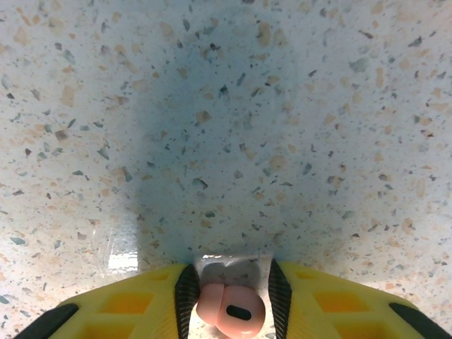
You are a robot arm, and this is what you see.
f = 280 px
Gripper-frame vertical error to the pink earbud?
6mm down
